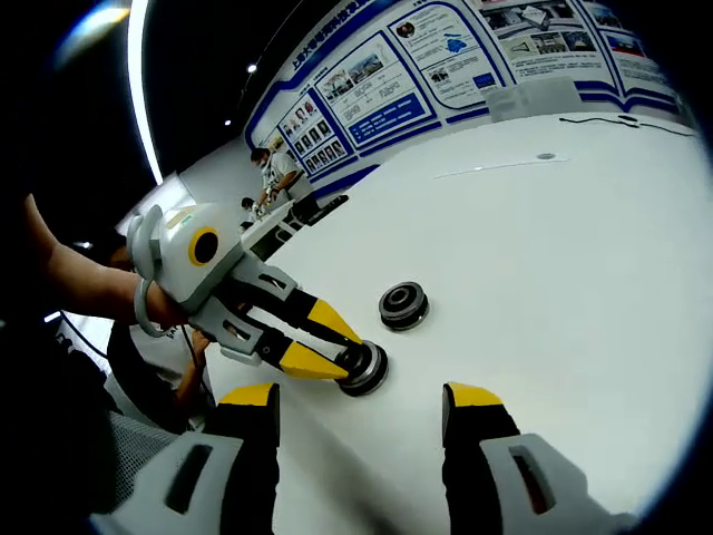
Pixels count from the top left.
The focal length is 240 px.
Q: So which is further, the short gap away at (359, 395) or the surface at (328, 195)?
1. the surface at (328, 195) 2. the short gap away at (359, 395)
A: 1
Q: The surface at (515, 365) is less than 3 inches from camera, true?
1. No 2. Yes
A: 1
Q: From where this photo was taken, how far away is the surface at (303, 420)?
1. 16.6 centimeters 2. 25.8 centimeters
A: 1
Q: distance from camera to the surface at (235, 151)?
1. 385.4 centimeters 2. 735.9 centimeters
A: 1
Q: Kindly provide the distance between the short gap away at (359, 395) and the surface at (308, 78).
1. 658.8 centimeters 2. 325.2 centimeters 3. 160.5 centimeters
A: 2
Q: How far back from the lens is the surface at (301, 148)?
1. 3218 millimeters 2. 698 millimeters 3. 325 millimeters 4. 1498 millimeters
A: 1
